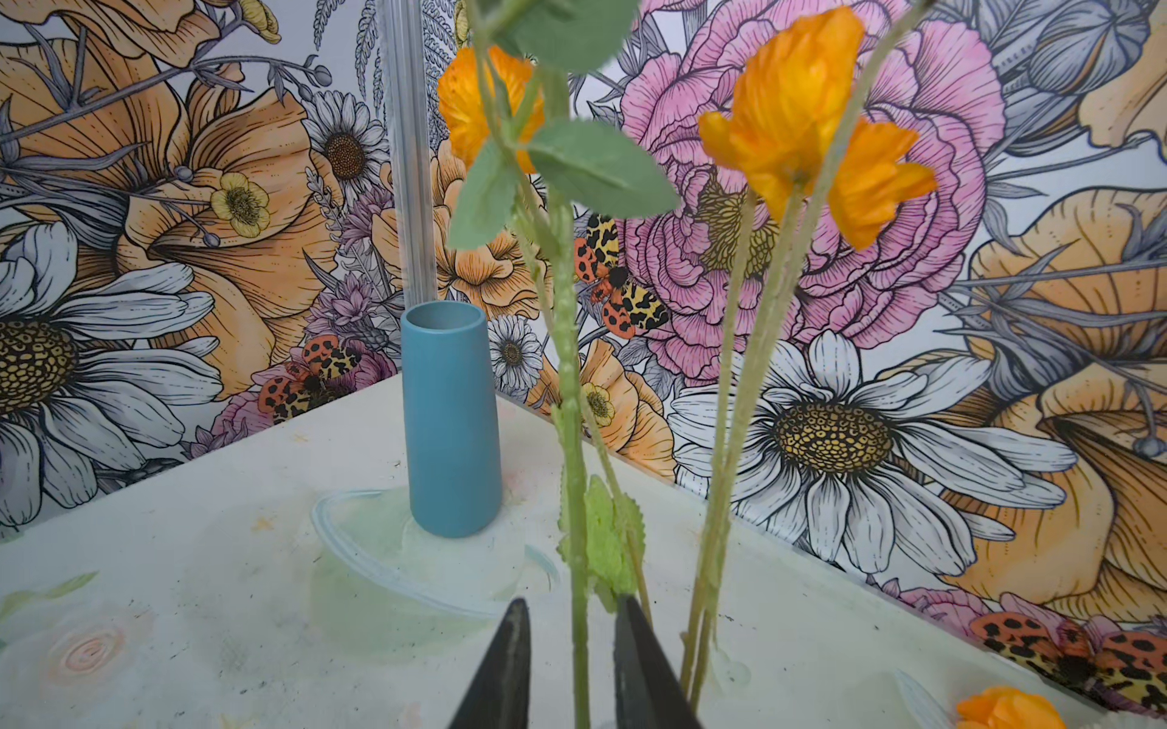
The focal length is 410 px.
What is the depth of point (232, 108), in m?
0.44
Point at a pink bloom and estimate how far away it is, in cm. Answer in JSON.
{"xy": [865, 294], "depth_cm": 37.4}
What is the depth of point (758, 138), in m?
0.13
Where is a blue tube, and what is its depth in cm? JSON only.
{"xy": [447, 381], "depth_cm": 34.2}
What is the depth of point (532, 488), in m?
0.49
